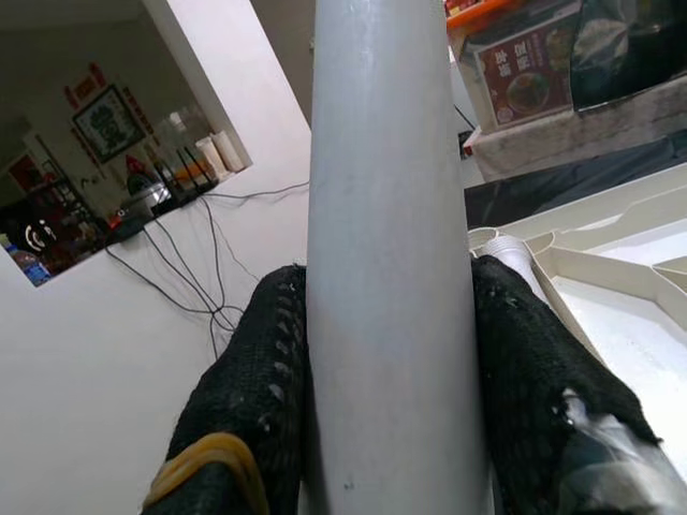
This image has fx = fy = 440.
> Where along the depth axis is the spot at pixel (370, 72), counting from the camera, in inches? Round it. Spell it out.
three inches
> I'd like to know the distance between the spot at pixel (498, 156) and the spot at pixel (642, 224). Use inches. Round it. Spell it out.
twenty-seven inches
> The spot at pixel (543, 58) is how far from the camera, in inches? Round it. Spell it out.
thirty-seven inches
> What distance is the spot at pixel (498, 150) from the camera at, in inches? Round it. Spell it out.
forty-one inches
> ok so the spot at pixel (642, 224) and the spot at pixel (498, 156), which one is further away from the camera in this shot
the spot at pixel (498, 156)
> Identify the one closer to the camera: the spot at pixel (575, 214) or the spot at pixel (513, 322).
the spot at pixel (513, 322)
